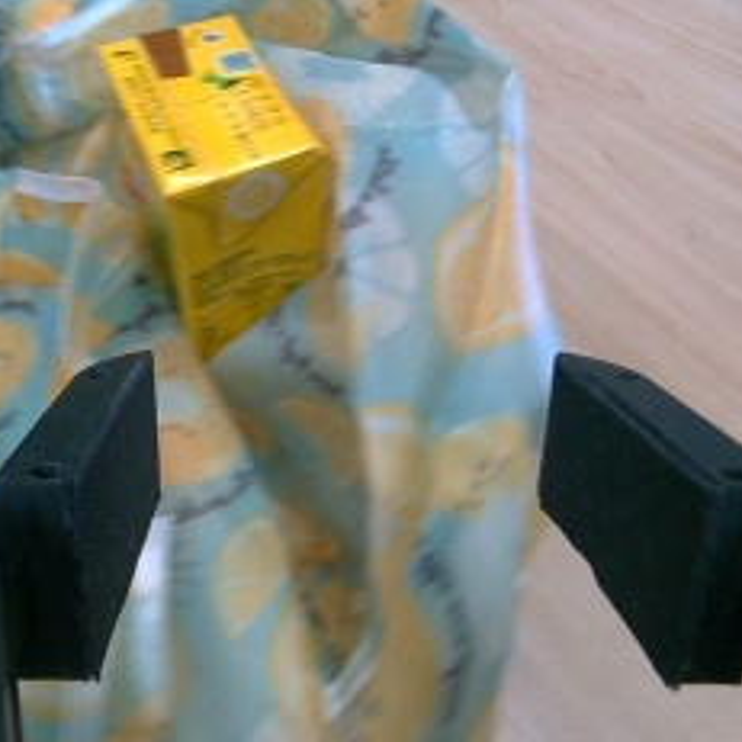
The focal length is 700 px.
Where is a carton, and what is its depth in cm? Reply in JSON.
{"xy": [232, 165], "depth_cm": 16.1}
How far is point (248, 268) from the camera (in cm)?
19.0
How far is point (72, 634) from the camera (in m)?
0.077
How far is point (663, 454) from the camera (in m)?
0.077
